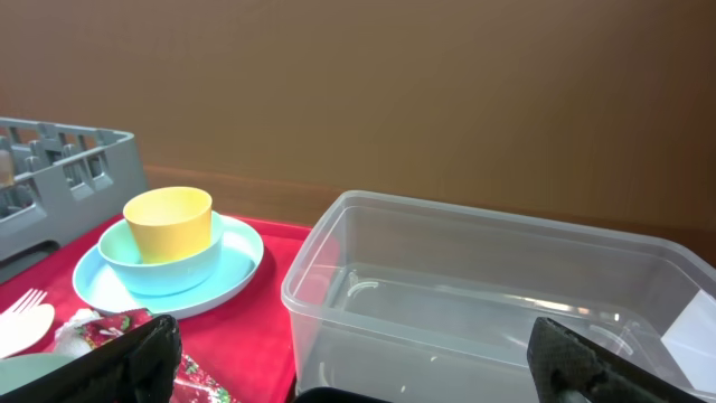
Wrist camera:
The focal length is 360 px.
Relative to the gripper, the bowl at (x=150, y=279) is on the left.
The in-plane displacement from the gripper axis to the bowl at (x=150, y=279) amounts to 185 millimetres to the left and 128 millimetres down.
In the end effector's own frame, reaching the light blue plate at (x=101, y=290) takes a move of 249 millimetres to the left, 155 millimetres down and 209 millimetres forward.
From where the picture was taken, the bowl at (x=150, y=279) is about 324 millimetres away.
